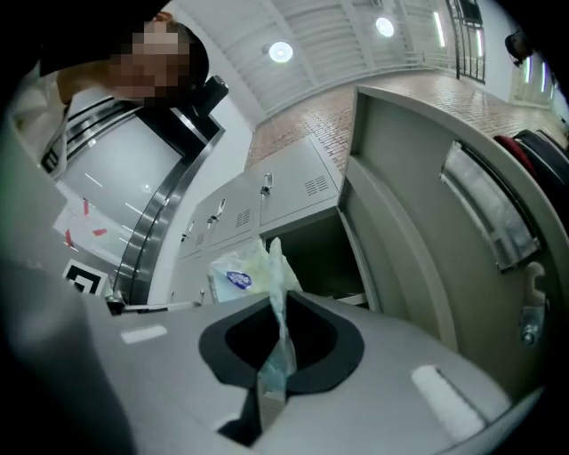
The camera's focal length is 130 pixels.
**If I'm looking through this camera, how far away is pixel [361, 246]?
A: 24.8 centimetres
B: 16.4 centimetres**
A

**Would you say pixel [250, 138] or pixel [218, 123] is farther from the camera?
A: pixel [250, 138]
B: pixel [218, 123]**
A

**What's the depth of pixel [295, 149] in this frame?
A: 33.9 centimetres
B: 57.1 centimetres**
B

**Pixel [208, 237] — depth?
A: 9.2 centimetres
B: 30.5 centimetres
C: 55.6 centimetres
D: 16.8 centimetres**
C

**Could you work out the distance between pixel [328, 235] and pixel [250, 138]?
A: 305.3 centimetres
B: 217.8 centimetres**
A

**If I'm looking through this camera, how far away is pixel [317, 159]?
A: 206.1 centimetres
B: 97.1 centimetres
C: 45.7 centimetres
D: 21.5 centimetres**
C

